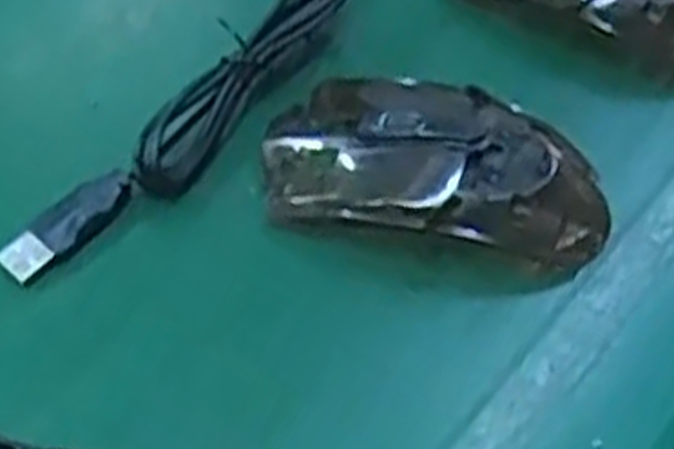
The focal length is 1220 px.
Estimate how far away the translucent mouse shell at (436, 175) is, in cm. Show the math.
Edge pixels: (261, 141), (608, 205)
True size: about 11.2 cm
Size in pixels = sqrt((608 - 261)^2 + (205 - 141)^2) = 353 px
Depth = focal length * true size / size in pixels = 1220 * 11.2 / 353 = 38.7 cm
